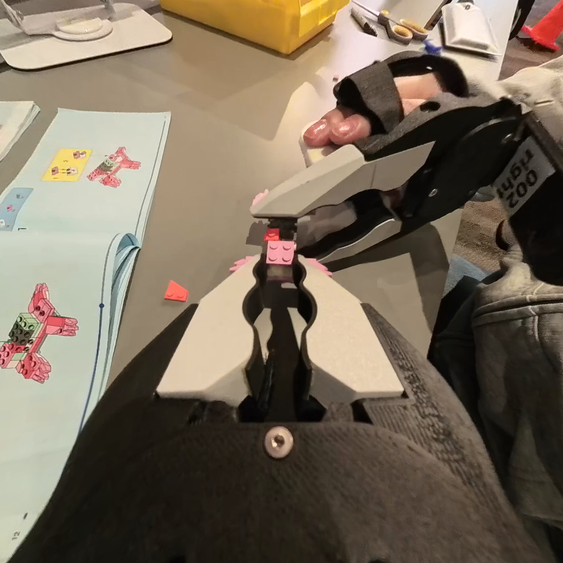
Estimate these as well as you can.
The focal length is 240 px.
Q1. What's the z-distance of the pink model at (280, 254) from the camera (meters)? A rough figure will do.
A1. 0.14 m

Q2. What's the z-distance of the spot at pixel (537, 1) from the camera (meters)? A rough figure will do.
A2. 2.85 m

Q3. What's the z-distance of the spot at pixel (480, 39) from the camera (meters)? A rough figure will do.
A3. 0.48 m

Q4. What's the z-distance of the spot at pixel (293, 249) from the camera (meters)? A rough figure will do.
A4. 0.14 m

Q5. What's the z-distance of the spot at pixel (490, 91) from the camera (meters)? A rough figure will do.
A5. 0.12 m

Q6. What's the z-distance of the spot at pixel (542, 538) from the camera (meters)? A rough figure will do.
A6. 0.16 m

